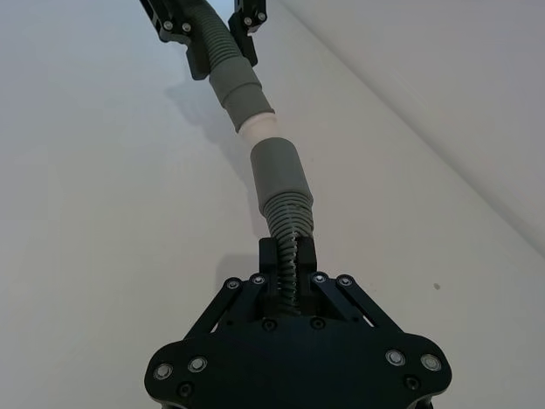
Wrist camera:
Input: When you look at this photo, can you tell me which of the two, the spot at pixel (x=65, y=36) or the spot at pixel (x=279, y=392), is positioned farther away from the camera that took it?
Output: The spot at pixel (x=65, y=36).
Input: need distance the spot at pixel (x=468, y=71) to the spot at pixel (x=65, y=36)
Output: 506 mm.
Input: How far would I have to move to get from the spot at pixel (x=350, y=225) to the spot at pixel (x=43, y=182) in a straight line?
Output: 268 mm.
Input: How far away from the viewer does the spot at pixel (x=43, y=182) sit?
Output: 281 mm.
